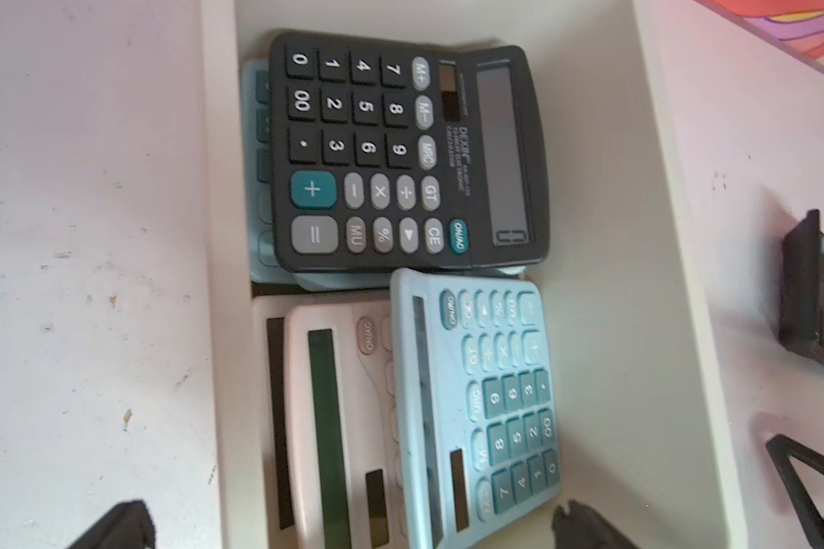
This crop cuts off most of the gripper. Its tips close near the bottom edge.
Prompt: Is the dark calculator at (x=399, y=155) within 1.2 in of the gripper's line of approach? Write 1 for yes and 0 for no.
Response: 0

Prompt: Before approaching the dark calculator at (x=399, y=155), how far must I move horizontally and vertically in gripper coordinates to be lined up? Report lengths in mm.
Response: Right: 27 mm, up: 31 mm.

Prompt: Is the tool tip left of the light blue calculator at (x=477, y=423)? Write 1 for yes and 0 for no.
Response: 1

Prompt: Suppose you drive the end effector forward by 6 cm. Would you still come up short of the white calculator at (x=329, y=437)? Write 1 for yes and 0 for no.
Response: 1

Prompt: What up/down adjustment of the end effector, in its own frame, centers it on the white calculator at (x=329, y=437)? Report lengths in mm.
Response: Down: 70 mm.

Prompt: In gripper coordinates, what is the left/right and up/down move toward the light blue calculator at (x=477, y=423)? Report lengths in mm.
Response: Right: 63 mm, down: 75 mm.

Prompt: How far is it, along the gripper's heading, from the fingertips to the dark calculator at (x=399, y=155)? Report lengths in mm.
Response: Approx. 178 mm.

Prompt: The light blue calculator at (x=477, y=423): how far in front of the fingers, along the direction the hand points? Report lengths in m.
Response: Approx. 0.106 m.

